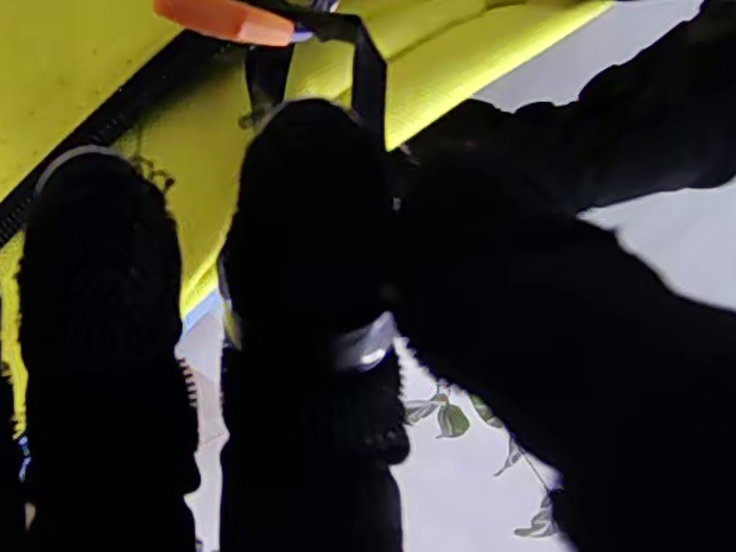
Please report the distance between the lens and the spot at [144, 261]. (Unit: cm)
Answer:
approximately 8.6 cm
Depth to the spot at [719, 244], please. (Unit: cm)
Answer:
approximately 122.0 cm
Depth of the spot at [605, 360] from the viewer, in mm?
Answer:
approximately 71 mm
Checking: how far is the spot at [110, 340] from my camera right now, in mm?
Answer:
approximately 84 mm
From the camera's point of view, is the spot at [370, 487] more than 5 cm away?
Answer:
yes
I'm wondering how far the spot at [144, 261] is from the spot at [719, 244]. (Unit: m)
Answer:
approximately 1.239 m
